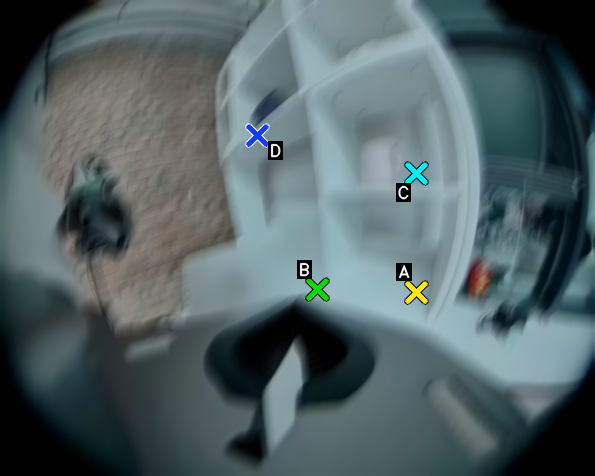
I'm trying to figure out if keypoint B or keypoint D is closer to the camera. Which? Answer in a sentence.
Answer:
Depth-wise, of keypoint B and keypoint D, the nearer is keypoint B.
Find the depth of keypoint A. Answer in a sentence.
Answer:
From the lens, keypoint A is about 27.1 centimetres away.
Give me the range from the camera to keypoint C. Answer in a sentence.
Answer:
In this image, the depth of keypoint C is roughly 37.8 centimetres.
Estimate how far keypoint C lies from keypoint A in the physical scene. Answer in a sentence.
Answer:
In the real scene, keypoint A and keypoint C are separated by 39.1 centimetres, point to point.
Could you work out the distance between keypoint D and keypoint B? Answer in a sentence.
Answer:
Keypoint B lies at a distance from keypoint D of about 58.7 centimetres.
